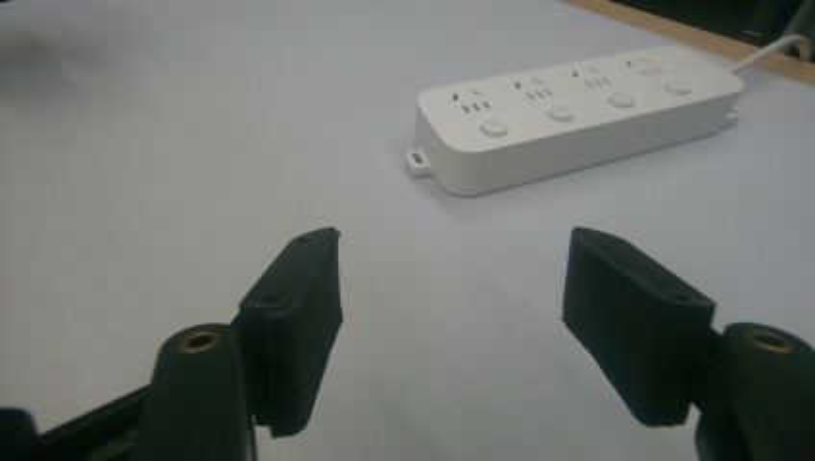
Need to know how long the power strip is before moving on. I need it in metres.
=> 0.205 m.
